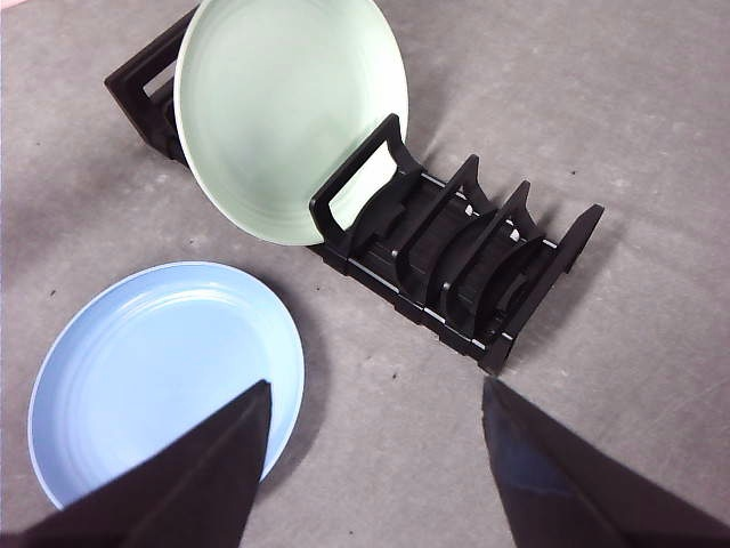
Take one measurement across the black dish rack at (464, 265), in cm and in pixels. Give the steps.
Physical size ≈ 17.1 cm
Opposite edges: (349, 157), (546, 291)
Size in the image = √((546 - 349)² + (291 - 157)²) = 238 px
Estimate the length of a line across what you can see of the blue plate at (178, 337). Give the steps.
Physical size ≈ 18.9 cm
Opposite edges: (32, 397), (302, 358)
Size in the image = √((302 - 32)² + (397 - 358)²) = 273 px
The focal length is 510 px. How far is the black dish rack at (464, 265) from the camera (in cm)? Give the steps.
Depth = focal length · physical size / size in the image = 510 · 17.1 / 238 = 36.6 cm
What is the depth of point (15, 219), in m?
0.48
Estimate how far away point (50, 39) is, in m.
0.59
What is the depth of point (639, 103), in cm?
48.3
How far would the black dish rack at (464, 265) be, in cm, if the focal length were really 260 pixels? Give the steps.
Depth = focal length · physical size / size in the image = 260 · 17.1 / 238 = 18.7 cm
